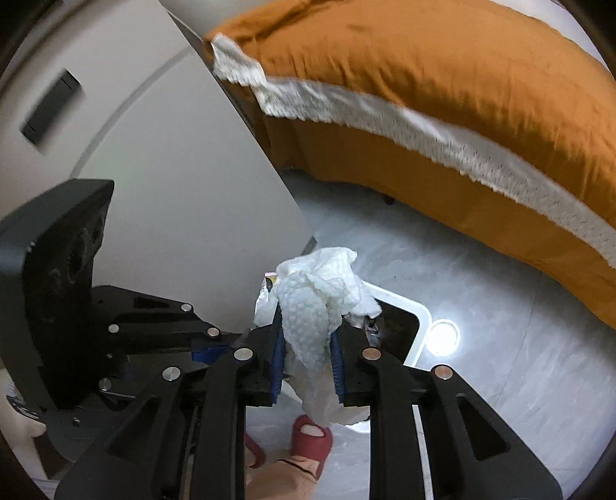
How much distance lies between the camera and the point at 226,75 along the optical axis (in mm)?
344

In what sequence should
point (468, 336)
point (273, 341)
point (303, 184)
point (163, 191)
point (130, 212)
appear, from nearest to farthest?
point (273, 341) < point (130, 212) < point (163, 191) < point (468, 336) < point (303, 184)

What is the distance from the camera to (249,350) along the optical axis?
0.259ft

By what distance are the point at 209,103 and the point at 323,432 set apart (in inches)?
28.75

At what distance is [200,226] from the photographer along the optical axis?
33.2 cm

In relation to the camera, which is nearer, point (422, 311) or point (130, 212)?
point (130, 212)

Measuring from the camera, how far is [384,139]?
380 millimetres

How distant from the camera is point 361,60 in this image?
26.4 cm

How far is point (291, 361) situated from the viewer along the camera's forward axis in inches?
3.88

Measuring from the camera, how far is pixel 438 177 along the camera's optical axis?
386mm

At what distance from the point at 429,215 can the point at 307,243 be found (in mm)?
334

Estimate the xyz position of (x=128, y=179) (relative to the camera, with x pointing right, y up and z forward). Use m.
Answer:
(-0.206, 0.085, 0.206)

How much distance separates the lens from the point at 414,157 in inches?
14.96

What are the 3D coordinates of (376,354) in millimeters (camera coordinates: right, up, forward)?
(25, -36, 75)

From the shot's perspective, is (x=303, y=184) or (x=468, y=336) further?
(x=303, y=184)

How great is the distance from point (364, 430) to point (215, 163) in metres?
0.438

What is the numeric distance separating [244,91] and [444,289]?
67.8 centimetres
